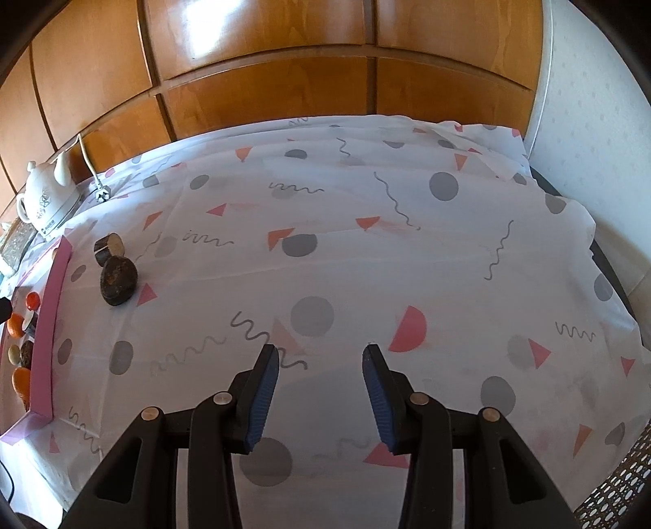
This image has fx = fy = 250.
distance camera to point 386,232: 22.1 cm
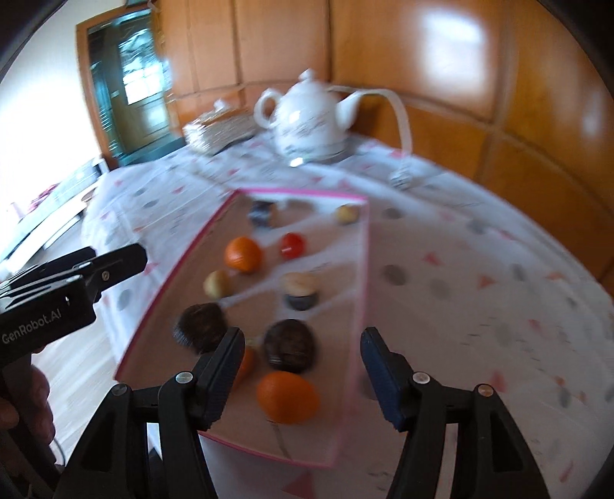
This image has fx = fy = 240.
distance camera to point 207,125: 48.6 cm
